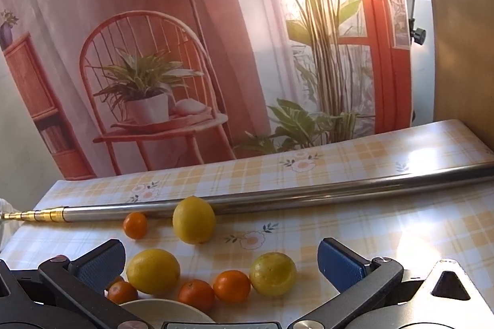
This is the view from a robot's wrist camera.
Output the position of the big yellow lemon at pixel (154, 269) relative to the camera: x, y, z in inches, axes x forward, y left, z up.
(12.0, 2.9, -4.2)
